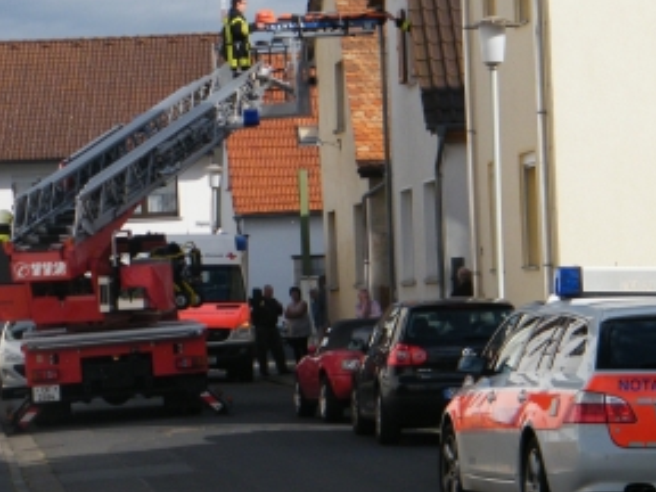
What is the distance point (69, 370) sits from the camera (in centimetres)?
2754

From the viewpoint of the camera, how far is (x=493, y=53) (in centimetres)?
2535

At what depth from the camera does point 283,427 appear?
2642cm

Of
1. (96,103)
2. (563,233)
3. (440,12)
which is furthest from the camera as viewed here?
(96,103)

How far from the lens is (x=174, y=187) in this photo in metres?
71.5

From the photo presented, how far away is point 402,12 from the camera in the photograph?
36.4 metres

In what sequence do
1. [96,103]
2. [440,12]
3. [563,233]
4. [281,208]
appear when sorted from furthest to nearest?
[96,103]
[281,208]
[440,12]
[563,233]

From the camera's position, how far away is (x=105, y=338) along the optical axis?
27.5 m

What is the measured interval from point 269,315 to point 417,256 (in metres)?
4.51

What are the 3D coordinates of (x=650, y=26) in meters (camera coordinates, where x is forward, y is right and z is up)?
(27.04, 4.07, 2.77)

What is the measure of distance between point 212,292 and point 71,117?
33.5 metres

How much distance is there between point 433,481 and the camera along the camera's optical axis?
60.2 feet

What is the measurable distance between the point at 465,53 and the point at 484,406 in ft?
54.7

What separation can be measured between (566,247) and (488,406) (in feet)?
40.3

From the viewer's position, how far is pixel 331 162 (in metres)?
46.5

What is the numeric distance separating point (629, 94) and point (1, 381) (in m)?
12.8

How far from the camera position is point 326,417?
2717 cm

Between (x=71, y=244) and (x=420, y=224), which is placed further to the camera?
(x=420, y=224)

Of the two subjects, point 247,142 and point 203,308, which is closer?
point 203,308

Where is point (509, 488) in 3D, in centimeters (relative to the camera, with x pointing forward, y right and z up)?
(1432, 121, -163)

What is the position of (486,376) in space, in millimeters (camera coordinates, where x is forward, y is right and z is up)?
(15289, 1132, -937)

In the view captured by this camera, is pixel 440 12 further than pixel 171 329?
Yes

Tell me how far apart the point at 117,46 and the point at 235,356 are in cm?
3934
